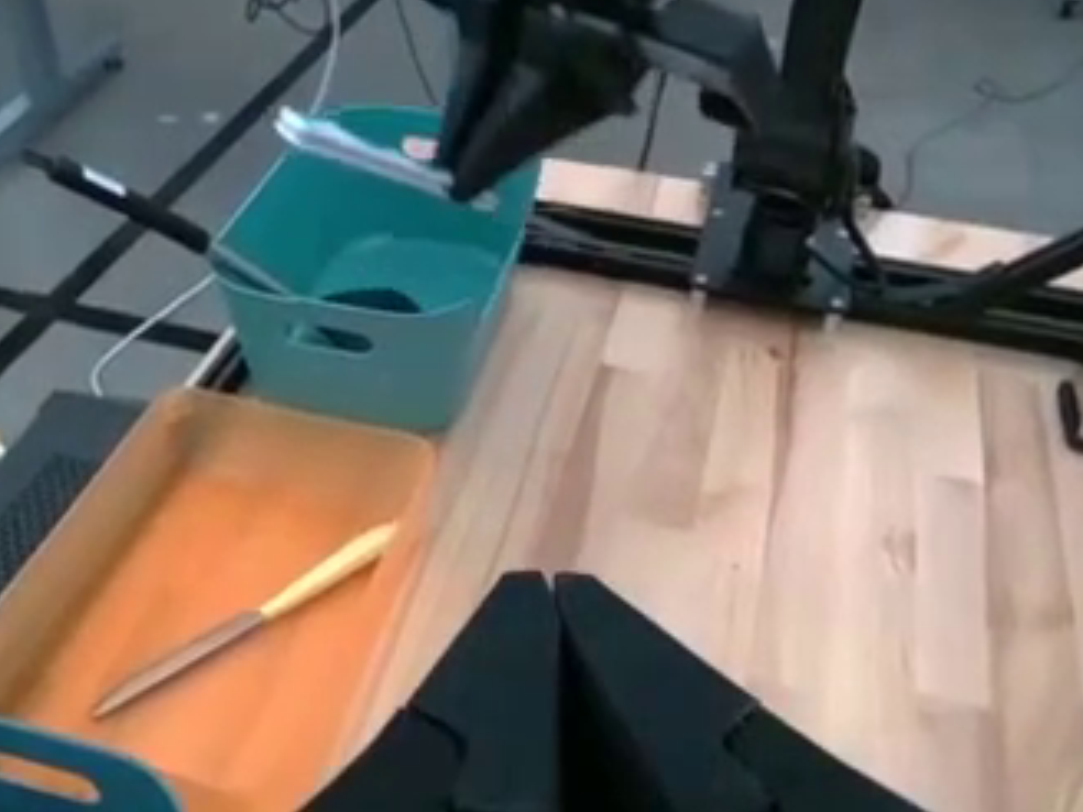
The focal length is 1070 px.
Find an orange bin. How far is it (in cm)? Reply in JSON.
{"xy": [242, 483], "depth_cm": 71.4}
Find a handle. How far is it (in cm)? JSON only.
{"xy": [354, 556], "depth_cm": 65.1}
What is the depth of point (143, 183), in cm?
270.6
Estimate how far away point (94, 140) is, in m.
2.860
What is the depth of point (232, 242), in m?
0.725
